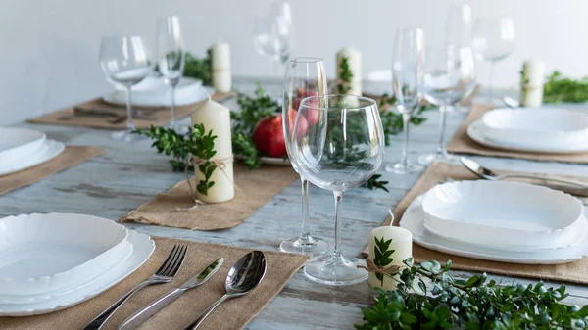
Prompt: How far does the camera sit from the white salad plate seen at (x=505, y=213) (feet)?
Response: 4.5 feet

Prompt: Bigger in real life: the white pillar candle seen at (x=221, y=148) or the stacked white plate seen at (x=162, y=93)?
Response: the stacked white plate

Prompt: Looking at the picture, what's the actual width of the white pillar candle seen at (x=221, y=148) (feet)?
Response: 0.2 feet

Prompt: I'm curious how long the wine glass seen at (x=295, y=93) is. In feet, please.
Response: 0.8 feet

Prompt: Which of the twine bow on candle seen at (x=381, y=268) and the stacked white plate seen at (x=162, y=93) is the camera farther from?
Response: the stacked white plate

